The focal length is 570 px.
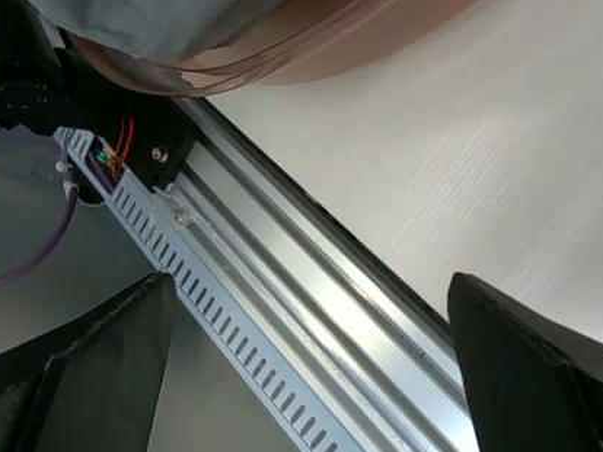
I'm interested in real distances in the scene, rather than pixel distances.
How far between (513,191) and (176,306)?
0.283m

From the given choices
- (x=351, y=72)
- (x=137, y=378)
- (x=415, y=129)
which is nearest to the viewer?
(x=137, y=378)

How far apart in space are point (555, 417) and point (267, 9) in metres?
0.309

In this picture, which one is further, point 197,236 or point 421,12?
point 197,236

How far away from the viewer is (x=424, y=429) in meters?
0.347

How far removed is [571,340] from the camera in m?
0.099

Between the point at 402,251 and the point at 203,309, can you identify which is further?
the point at 203,309

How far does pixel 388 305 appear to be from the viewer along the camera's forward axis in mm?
362

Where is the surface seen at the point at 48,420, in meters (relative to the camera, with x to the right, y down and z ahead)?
(-0.037, 0.028, 0.084)

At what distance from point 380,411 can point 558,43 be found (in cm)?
24.3

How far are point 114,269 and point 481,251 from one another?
0.334 metres

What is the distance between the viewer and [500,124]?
32.3 centimetres

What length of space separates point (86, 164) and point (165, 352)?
0.443m

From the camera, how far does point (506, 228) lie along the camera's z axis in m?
0.321

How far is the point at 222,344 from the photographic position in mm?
440

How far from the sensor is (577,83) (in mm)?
299

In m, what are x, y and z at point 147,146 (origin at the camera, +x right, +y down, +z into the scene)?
(-0.127, -0.066, 0.475)

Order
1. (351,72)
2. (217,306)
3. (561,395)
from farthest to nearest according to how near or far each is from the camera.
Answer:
(217,306) → (351,72) → (561,395)

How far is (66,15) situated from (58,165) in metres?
0.302

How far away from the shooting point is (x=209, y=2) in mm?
287

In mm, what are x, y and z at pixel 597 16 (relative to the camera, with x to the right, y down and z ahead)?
(157, -111, 294)

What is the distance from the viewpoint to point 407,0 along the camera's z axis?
25.7 centimetres
